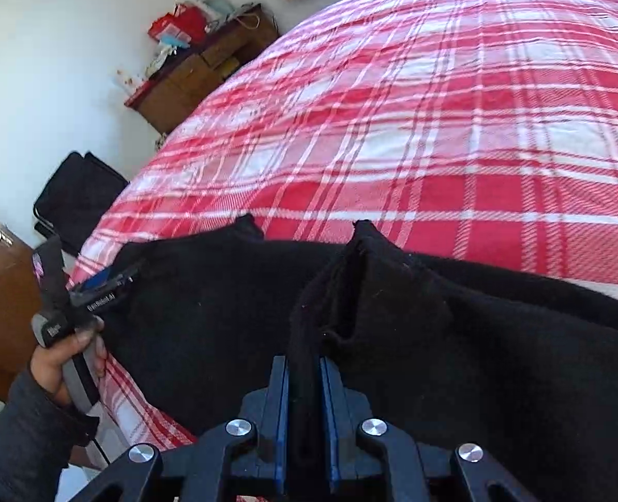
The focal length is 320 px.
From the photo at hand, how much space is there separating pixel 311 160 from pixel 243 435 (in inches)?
10.58

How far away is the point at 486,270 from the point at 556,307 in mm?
41

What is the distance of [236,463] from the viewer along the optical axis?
6.2 cm

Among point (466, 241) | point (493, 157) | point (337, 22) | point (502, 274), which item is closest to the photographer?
point (502, 274)

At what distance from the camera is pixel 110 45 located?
165.1 centimetres

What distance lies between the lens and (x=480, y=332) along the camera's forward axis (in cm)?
11.8

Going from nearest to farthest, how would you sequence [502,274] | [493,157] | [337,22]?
[502,274] → [493,157] → [337,22]

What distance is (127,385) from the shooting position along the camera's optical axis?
0.886ft

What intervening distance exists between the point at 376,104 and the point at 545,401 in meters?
0.31

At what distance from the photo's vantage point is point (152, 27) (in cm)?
177.6

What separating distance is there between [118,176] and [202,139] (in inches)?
64.55

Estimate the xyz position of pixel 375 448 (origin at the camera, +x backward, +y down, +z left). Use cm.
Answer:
(-6.4, 4.7, -1.6)

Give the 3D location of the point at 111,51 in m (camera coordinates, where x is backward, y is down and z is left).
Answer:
(-1.673, -1.527, 1.427)

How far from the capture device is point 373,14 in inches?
24.25

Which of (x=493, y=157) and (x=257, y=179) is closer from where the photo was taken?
(x=493, y=157)

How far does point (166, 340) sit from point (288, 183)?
0.18 meters

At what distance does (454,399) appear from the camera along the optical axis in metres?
0.11

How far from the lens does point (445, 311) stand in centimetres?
13.0

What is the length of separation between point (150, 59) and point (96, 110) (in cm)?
58.8

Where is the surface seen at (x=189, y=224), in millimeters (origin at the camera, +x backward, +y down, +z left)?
(-357, -33, 141)

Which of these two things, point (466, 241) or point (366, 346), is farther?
point (466, 241)

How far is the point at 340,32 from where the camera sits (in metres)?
0.62

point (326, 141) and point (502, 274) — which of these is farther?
point (326, 141)
